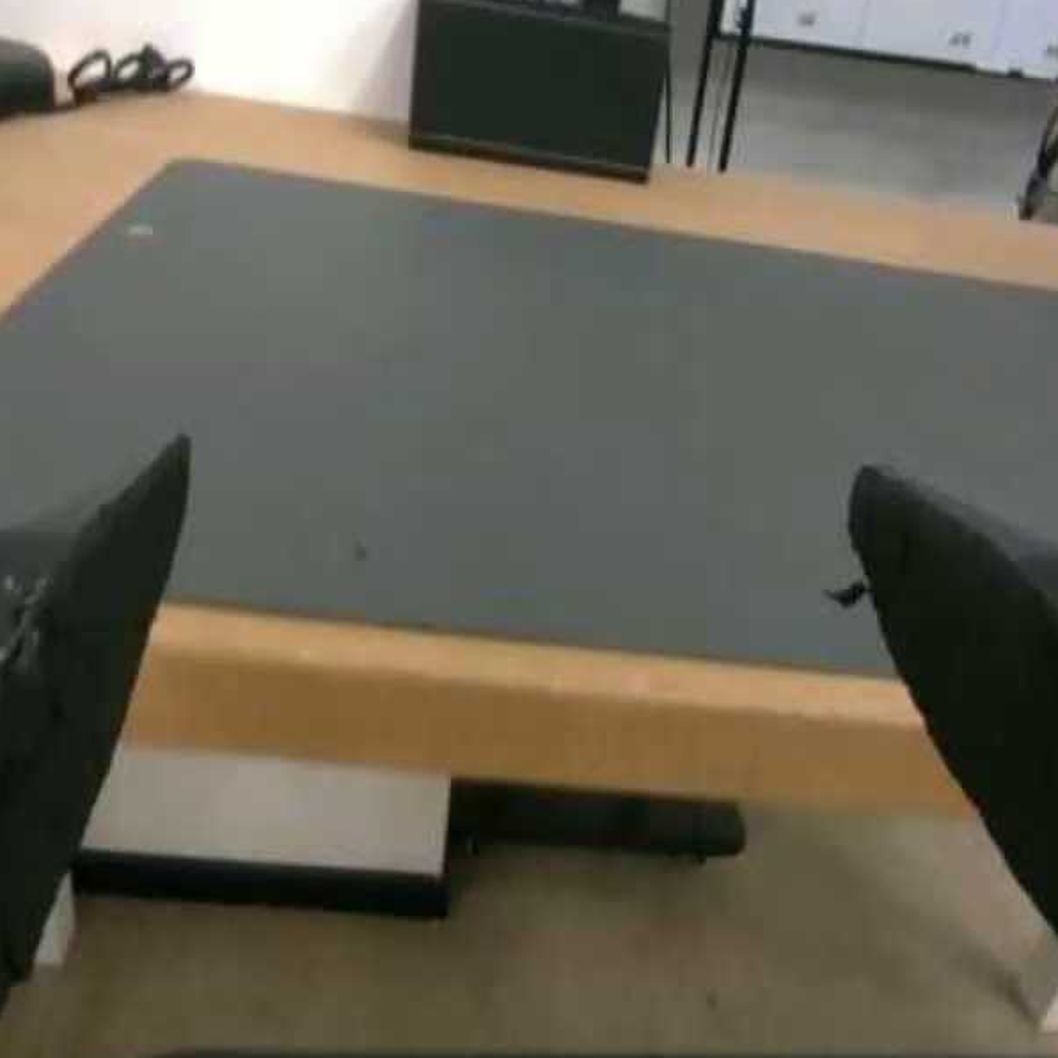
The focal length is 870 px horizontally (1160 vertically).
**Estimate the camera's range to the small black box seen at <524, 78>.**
68.7 cm

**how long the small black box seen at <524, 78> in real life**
20.1 cm

